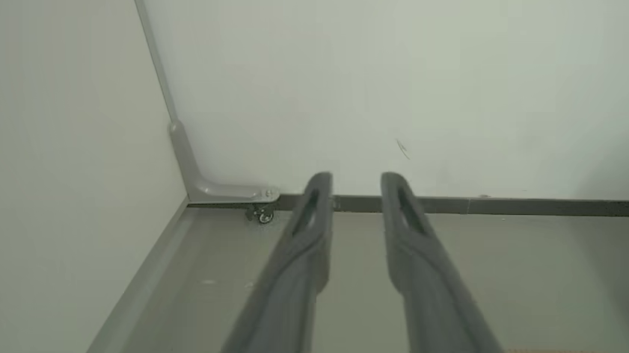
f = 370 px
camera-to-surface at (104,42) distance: 65.7 centimetres
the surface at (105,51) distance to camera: 66.1 centimetres
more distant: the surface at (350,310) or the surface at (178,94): The surface at (178,94)
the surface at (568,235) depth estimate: 77.4 centimetres
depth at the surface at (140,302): 75.7 centimetres
